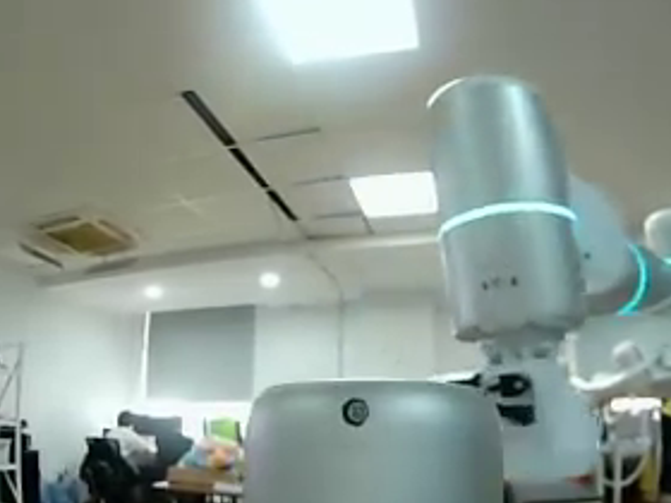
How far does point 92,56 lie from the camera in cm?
213.8

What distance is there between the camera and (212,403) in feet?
17.992

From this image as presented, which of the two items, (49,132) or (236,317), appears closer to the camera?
(49,132)

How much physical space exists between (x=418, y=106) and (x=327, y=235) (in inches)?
75.32

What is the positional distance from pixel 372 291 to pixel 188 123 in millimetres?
3254

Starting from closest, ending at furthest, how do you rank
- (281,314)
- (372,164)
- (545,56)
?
(545,56) → (372,164) → (281,314)

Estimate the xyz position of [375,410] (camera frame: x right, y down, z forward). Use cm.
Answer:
(0.6, 2.5, 7.7)

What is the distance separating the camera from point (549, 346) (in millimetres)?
298

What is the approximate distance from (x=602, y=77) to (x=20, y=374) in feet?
17.034

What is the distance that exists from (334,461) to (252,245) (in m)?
4.522

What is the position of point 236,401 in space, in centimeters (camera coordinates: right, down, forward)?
(-113.5, 164.2, 544.0)

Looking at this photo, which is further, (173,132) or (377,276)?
(377,276)

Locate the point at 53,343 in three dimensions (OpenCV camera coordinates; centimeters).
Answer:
(-319.2, 87.6, 504.1)

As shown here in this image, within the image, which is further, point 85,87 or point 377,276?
point 377,276

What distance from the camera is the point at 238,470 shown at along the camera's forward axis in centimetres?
217.9

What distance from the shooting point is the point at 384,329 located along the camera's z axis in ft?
17.769

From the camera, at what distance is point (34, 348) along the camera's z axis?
4750 millimetres

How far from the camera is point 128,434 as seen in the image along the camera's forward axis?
525.6cm

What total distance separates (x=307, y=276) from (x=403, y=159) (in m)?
2.166

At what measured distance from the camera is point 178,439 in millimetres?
5274

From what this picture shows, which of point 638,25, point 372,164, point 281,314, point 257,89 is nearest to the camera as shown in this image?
point 638,25

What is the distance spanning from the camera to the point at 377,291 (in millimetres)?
5536

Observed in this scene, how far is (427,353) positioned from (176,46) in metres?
4.074
